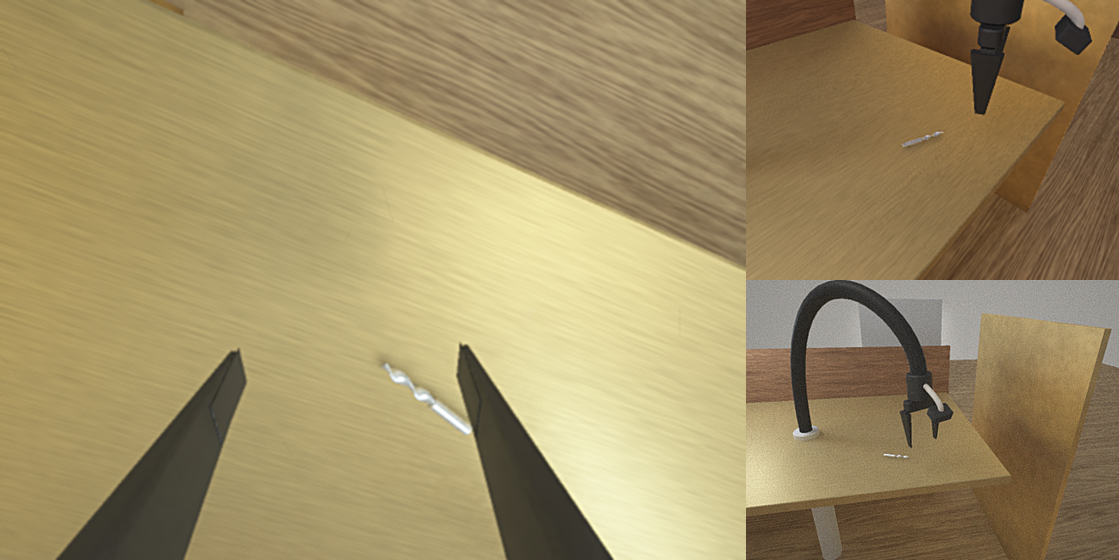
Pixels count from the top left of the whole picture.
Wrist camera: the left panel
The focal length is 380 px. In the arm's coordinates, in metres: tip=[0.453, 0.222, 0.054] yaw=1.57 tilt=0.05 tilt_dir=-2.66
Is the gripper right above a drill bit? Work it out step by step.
Drill bit: at (427, 399)
Where the gripper would land: (360, 272)
Offset right in the picture ≈ 0.043 m
Offset up in the picture ≈ -0.094 m
Picture right, in the arm's axes = (cos(yaw), sin(yaw)) = (cos(1.57), sin(1.57)) = (0.001, 1.000)
Picture up, in the arm's axes = (-sin(yaw), cos(yaw)) = (-1.000, 0.001)
Move = offset right · picture right + offset up · picture up = 0.043 · (0.001, 1.000) + (-0.094) · (-1.000, 0.001) = (0.094, 0.043) m
Target = tip + move = (0.453, 0.222) + (0.094, 0.043) = (0.547, 0.265) m
Distance to move = √(0.094² + 0.043²) = 0.103 m
Lined up (within 0.02 m)? 0.103 ≥ 0.02, so no
